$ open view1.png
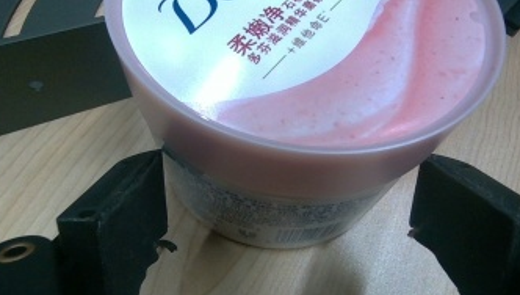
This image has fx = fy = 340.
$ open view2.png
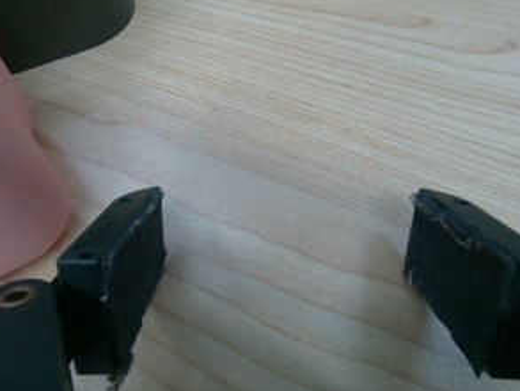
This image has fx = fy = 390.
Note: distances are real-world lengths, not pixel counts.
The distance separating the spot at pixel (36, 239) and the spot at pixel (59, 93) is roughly 6.4 centimetres.
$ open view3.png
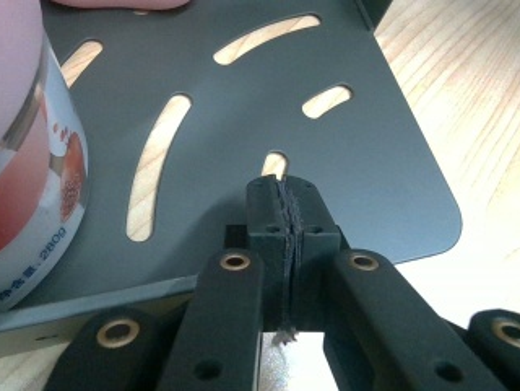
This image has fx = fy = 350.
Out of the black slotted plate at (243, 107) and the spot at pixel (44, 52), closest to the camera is the spot at pixel (44, 52).
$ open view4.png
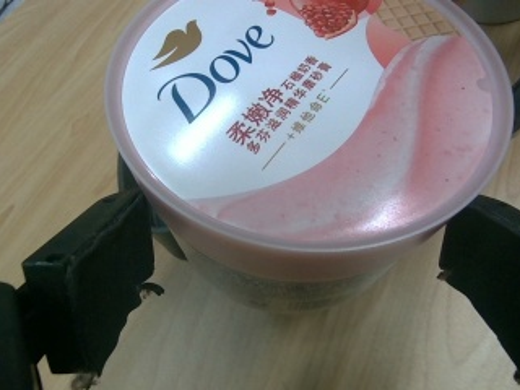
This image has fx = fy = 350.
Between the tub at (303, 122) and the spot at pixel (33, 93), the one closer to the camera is the tub at (303, 122).
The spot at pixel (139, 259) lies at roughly 8.3 centimetres from the camera.
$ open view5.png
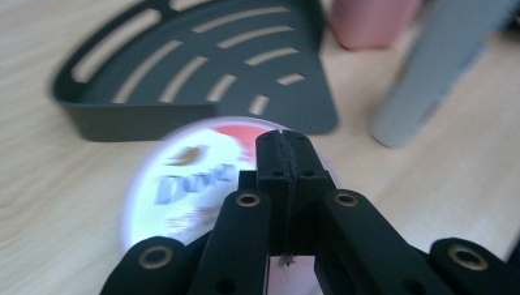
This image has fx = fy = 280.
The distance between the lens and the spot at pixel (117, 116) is 19.7 centimetres.
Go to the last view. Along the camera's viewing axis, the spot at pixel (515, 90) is 27.7 centimetres out.
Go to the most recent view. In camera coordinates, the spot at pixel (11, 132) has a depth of 22.5 centimetres.
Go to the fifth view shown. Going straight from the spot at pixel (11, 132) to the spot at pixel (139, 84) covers 10.9 centimetres.
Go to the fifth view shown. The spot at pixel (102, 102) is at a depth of 24.3 centimetres.
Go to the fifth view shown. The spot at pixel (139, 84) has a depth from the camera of 25.9 centimetres.
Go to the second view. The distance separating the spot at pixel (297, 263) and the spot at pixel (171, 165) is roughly 4.9 centimetres.
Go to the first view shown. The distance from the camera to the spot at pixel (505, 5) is 10.2 centimetres.
